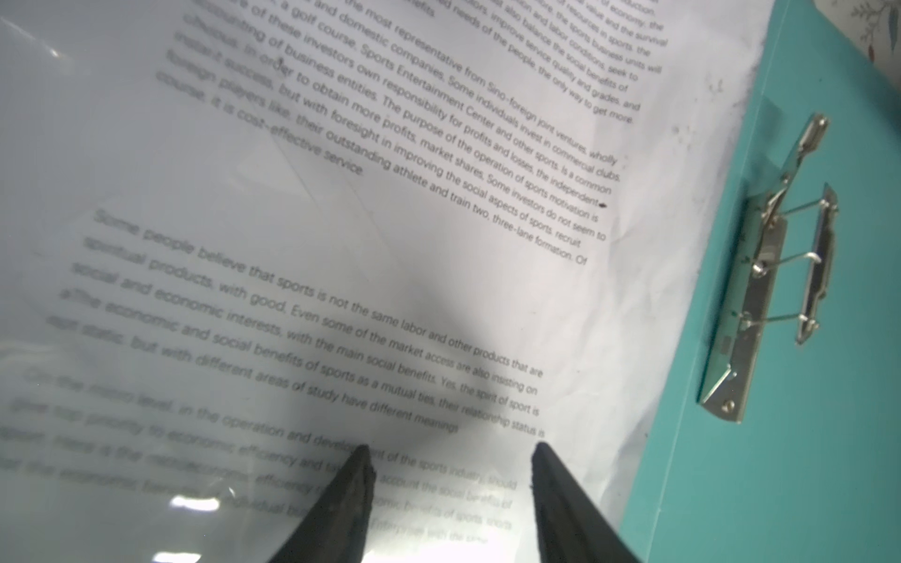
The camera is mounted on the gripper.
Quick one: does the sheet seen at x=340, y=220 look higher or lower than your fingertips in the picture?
higher
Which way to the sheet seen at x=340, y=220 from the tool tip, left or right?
left
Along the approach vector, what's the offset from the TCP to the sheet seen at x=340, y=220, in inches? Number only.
1.3
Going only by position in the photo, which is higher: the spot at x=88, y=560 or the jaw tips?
the jaw tips
